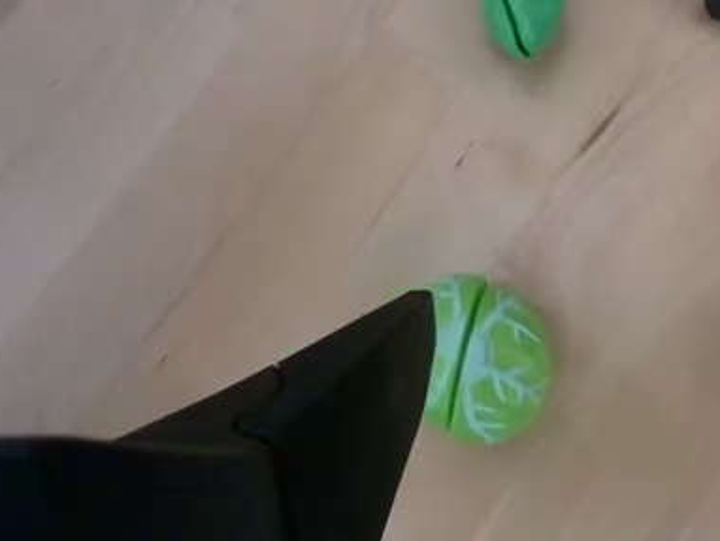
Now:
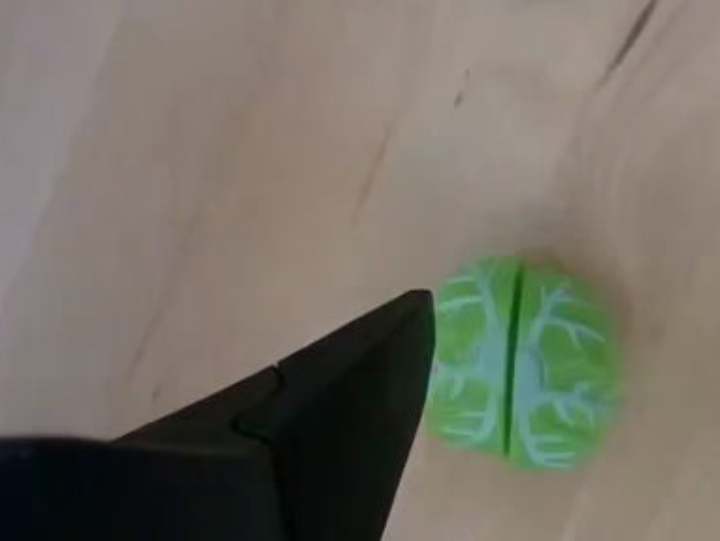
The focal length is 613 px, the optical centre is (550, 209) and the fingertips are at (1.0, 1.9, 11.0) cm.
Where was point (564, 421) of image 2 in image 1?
[498, 394]
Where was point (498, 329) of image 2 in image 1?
[461, 316]
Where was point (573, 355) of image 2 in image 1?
[514, 345]
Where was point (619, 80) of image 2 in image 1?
[582, 163]
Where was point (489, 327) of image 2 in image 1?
[455, 314]
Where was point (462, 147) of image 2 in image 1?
[456, 197]
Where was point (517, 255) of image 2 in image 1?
[484, 274]
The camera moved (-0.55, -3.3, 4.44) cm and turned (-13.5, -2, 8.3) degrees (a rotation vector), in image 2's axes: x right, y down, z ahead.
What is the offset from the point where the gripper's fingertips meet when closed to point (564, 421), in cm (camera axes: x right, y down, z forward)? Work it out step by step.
Same point in image 1: (498, 394)
Lens distortion: small
Corrected for the turn = (498, 394) rotated by (13.5, 2, -8.3) degrees = (537, 248)
Shift in y = 248 − 421 = -173 px
Pixels from centre = 248 − 209 = 39 px
Depth = (focal length × move down − pixels from centre × move ahead) / shift = (613 × (-3.3) − 39 × 4.44) / (-173) = (-2022.9 − 173.16) / (-173) = -2196.06 / (-173) = 12.7 cm
Right of the camera = (x − centre x) × depth / focal length = (564 − 550) × 12.7 / 613 = 0.3 cm
Down from the camera = (y − centre y) × depth / focal length = (421 − 209) × 12.7 / 613 = 4.4 cm
From the fingertips = (right, down, depth) − fingertips = (0.3, 4.4, 12.7) − (1.0, 1.9, 11.0) = (-0.7, 2.5, 1.7) cm
If I closed now, would that point be between the fingertips? no
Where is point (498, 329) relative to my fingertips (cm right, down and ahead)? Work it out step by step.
Same point in image 1: (461, 316)
Lens distortion: small
Corrected for the turn = (461, 316) rotated by (13.5, 2, -8.3) degrees = (490, 181)
Shift in y = 181 − 329 = -148 px
Pixels from centre = 181 − 209 = -28 px
Depth = (focal length × move down − pixels from centre × move ahead) / shift = (613 × (-3.3) − (-28) × 4.44) / (-148) = (-2022.9 − (-124.32)) / (-148) = -1898.58 / (-148) = 12.8 cm
Right of the camera = (x − centre x) × depth / focal length = (498 − 550) × 12.8 / 613 = -1.1 cm
Down from the camera = (y − centre y) × depth / focal length = (329 − 209) × 12.8 / 613 = 2.5 cm
From the fingertips = (right, down, depth) − fingertips = (-1.1, 2.5, 12.8) − (1.0, 1.9, 11.0) = (-2.1, 0.6, 1.8) cm
If I closed now, would that point be between the fingertips? no
